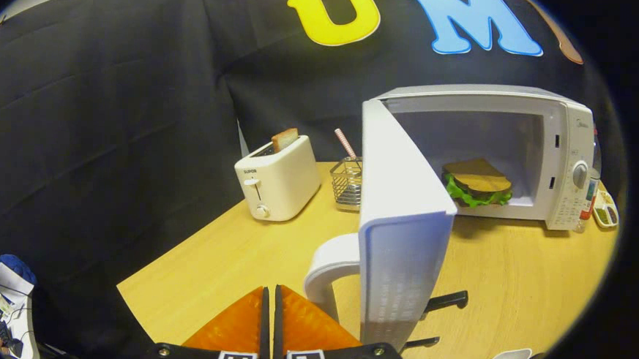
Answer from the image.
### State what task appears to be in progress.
The gripper seems to be opening or closing the door of a microwave with a sandwich inside.

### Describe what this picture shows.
A gripper with orange fingers faces a light wooden table holding an open white microwave with a sandwich inside, a white toaster with bread in it and a small wire basket, in front of a dark cloth backdrop with colourful letters.

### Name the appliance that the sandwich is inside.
the white microwave

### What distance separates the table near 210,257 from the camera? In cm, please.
45.2 cm.

